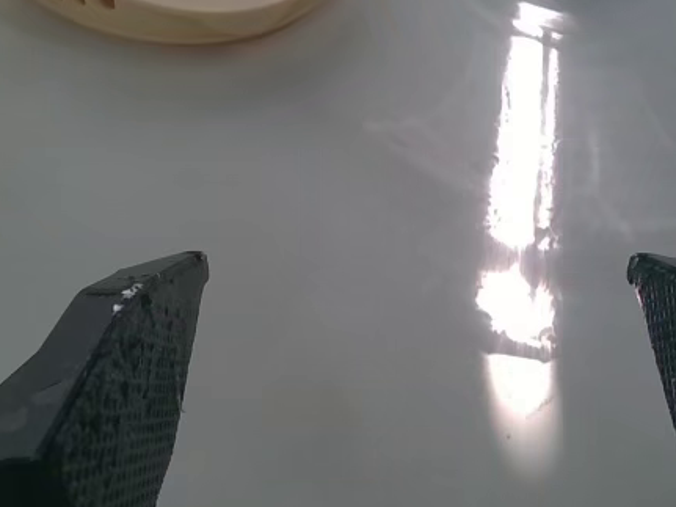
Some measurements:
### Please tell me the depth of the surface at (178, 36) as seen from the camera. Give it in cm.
18.0 cm

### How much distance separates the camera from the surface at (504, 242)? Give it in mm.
181 mm

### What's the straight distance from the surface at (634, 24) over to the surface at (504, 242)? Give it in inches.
5.0 in

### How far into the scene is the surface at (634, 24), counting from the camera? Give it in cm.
23.8 cm

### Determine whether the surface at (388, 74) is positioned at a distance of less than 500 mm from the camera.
Yes

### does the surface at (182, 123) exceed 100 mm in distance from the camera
Yes

